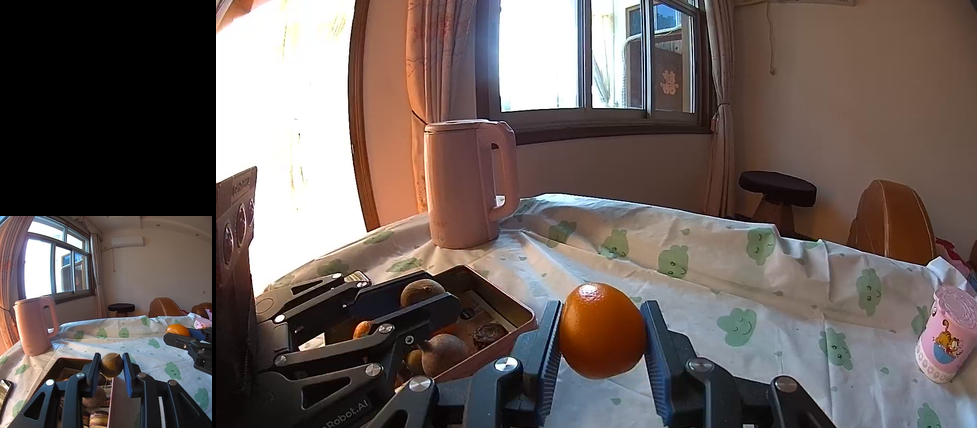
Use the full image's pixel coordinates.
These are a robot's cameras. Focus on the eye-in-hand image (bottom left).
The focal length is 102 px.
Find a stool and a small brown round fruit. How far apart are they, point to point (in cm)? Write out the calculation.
Stool: pixel (120, 309), depth ≈ 207.0 cm
Small brown round fruit: pixel (111, 364), depth ≈ 9.9 cm
Gap across the image ≈ 49.9 cm
Depth gap = 207.0 − 9.9 = 197.1 cm
Total distance = √(gap across the image² + depth gap²) = √(49.9² + 197.1²) = 203.3 cm
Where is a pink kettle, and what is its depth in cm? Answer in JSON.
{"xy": [34, 326], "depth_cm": 29.3}
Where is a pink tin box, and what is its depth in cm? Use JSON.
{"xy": [72, 361], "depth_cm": 24.0}
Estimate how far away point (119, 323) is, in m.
0.449
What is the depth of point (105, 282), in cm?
245.9
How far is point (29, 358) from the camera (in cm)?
28.8
